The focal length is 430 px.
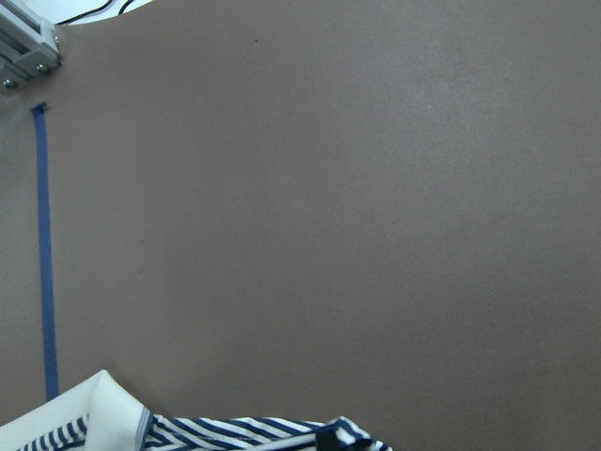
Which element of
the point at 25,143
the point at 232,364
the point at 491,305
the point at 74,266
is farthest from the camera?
the point at 25,143

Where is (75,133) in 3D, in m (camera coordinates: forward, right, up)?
(0.327, -0.170, 0.068)

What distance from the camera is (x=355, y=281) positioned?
0.24 m

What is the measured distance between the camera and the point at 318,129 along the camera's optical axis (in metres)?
0.27

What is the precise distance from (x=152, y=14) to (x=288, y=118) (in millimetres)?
155

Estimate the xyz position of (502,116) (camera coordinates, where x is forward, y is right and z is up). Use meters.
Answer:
(0.243, 0.113, 0.060)

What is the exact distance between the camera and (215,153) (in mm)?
290

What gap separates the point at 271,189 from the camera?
0.27 meters

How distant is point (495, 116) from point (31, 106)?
34.2 cm

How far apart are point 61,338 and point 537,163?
1.008 ft

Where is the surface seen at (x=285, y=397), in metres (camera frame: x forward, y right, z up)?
(0.235, -0.009, -0.094)

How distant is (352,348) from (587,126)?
0.17 meters

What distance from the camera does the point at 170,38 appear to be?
328mm

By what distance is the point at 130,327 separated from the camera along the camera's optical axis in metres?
0.27

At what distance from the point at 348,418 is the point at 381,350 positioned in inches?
1.51

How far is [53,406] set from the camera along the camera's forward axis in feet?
0.88

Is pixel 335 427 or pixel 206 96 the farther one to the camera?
pixel 206 96

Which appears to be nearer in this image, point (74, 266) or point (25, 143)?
point (74, 266)

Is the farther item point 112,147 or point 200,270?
point 112,147

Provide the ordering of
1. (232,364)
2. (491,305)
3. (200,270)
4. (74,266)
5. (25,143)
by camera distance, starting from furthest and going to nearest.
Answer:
(25,143) → (74,266) → (200,270) → (232,364) → (491,305)

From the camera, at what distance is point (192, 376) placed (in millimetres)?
253

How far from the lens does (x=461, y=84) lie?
0.836 feet

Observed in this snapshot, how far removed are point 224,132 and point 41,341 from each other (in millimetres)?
185
